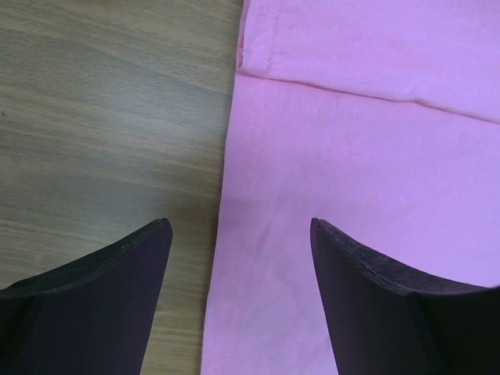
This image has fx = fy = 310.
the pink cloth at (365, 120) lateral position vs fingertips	Right by 8 centimetres.
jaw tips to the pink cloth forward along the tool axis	9 centimetres.
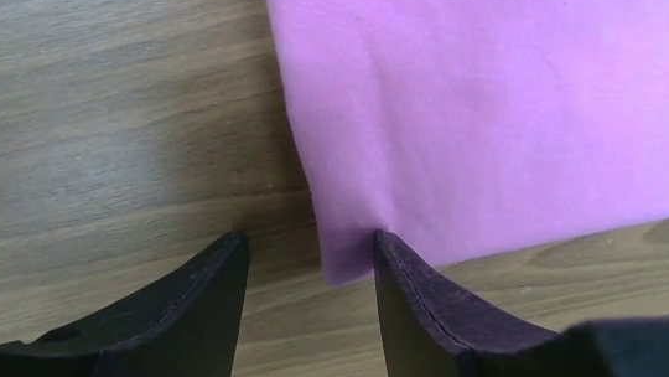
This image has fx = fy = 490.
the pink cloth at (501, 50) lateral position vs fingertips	Right by 5 centimetres.
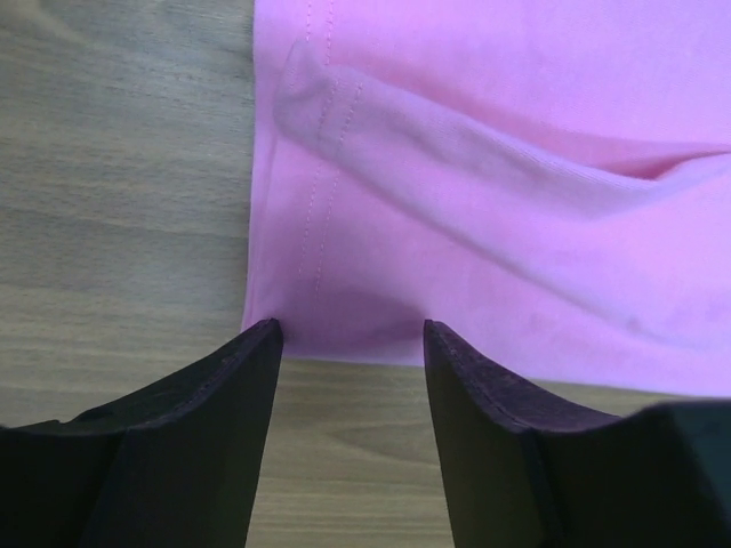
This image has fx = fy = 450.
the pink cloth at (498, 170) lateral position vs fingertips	Right by 5 centimetres.
